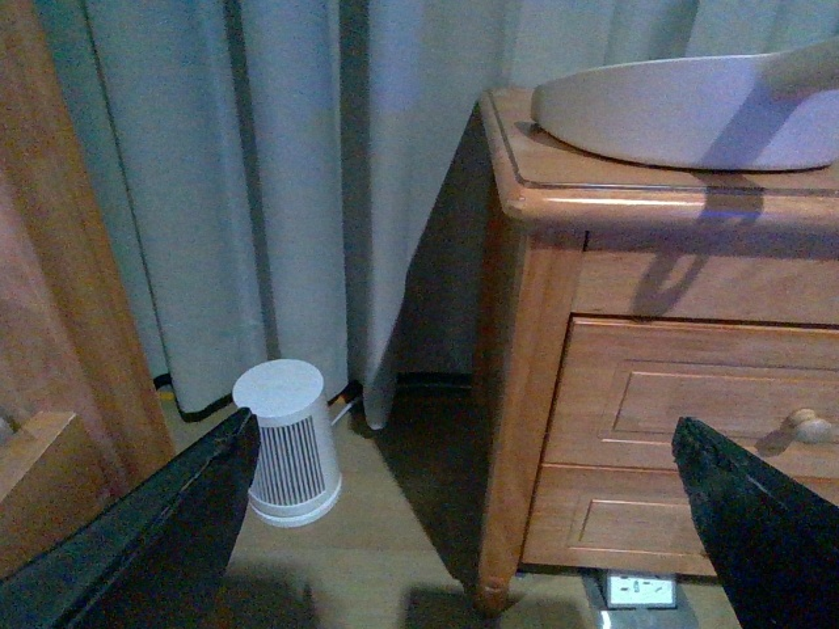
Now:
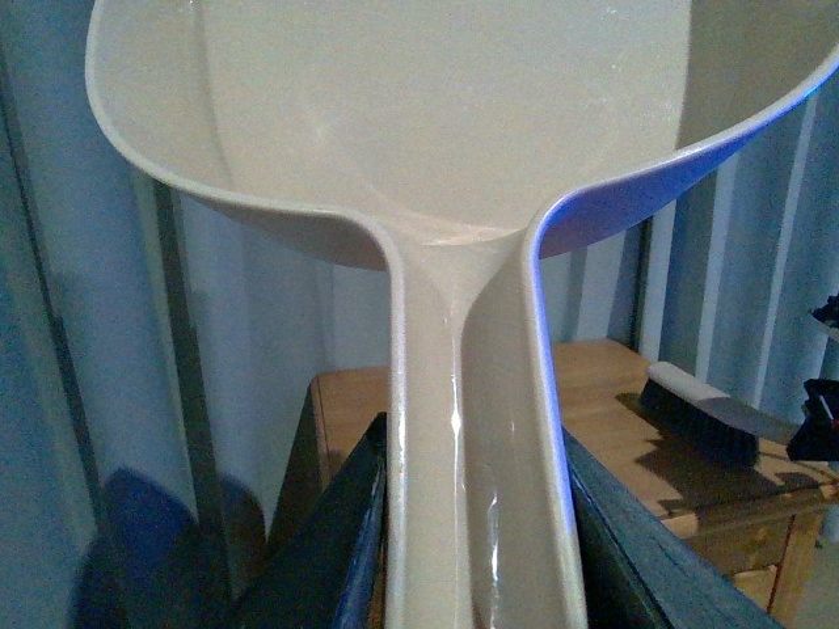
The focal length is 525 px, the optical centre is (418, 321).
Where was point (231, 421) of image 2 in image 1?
[388, 194]
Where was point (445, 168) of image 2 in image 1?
out of view
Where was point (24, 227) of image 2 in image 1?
out of view
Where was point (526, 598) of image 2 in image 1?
moved
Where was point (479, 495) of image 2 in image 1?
moved
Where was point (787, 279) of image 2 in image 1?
out of view
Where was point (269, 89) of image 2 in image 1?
out of view
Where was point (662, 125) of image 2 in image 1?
out of view
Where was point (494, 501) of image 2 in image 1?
moved
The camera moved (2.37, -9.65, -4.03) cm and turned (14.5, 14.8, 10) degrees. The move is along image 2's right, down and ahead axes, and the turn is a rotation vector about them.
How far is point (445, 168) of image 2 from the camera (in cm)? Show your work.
Match in image 1: out of view, so can't triangulate
Estimated depth ~ 18.0 cm
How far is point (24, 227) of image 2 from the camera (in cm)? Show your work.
Match in image 1: out of view, so can't triangulate
Estimated depth ~ 55.7 cm
